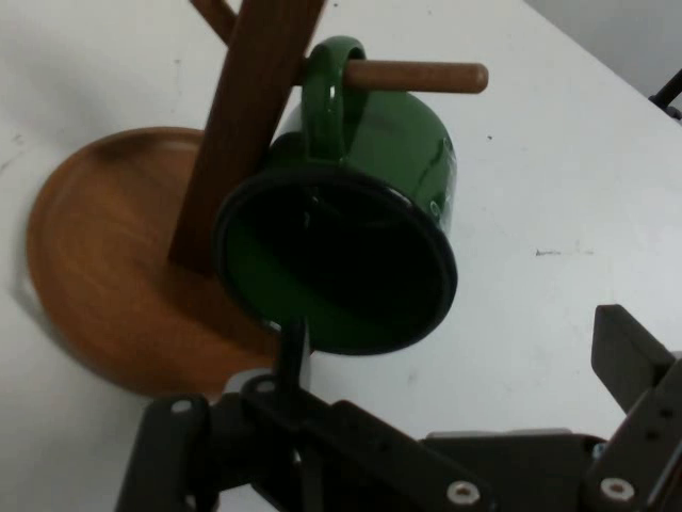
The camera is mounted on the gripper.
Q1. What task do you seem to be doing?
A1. Hanging a mug on a rack or taking it off

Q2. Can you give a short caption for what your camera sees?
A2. Green mug hanging on a wooden mug tree

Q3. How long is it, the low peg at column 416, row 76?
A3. 0.045 m

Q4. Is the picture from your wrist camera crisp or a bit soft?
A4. A bit soft and grainy

